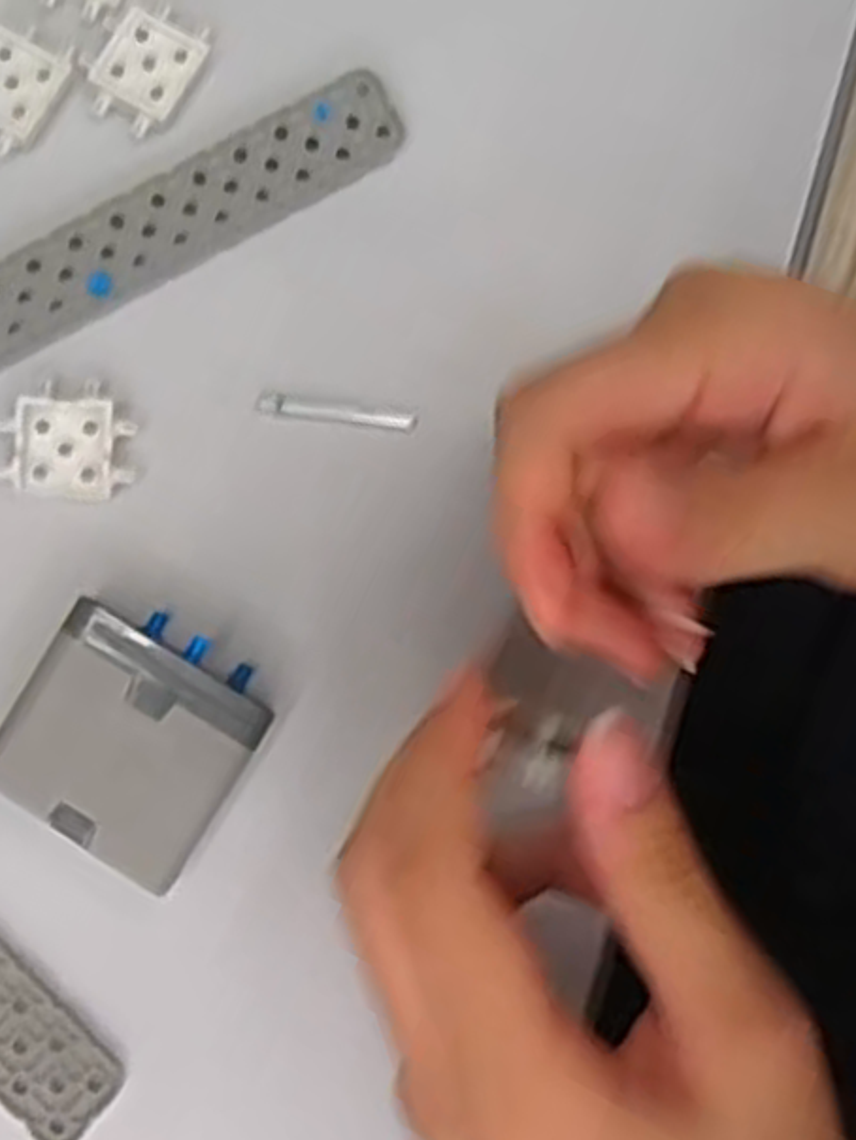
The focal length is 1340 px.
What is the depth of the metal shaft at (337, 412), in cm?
35.3
